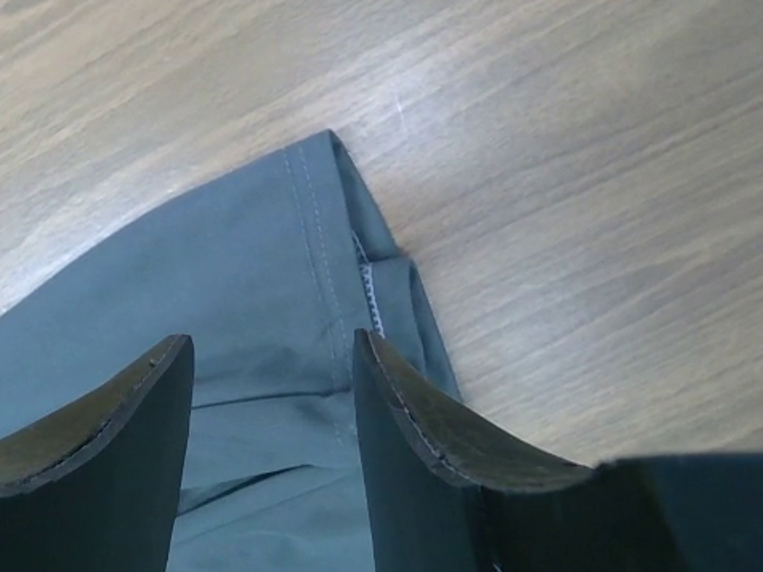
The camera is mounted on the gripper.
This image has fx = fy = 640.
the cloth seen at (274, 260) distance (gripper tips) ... 0.10 m.
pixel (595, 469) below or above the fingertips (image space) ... Below.
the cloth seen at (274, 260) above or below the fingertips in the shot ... Above.
